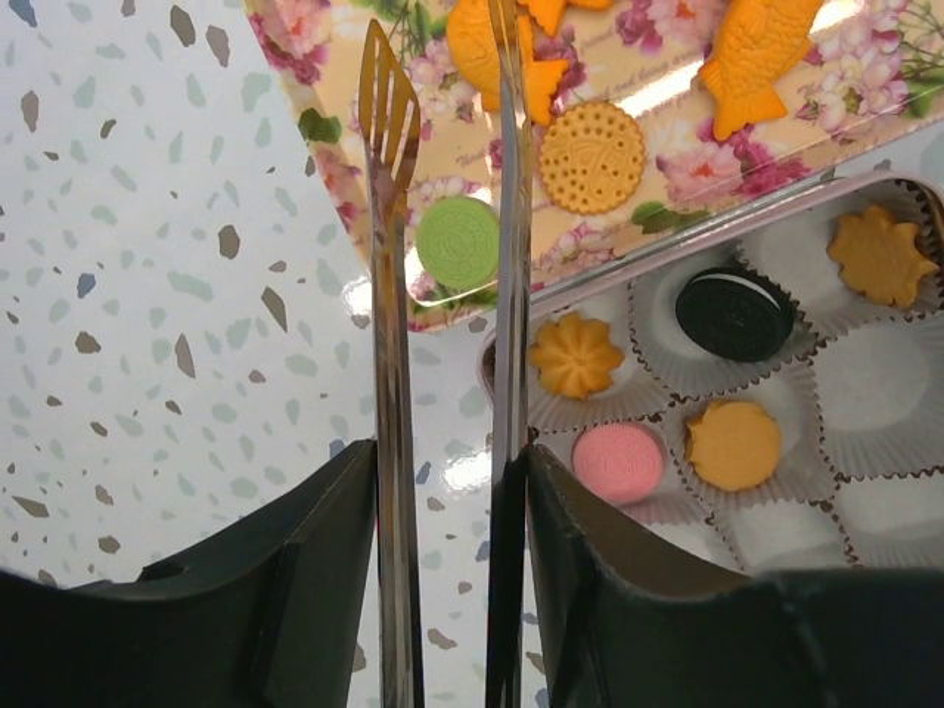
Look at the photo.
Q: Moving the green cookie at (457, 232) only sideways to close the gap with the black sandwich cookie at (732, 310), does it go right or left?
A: right
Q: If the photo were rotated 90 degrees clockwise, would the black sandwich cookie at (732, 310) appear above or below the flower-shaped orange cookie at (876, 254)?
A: above
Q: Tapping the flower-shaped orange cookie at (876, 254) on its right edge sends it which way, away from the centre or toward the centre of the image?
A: toward the centre
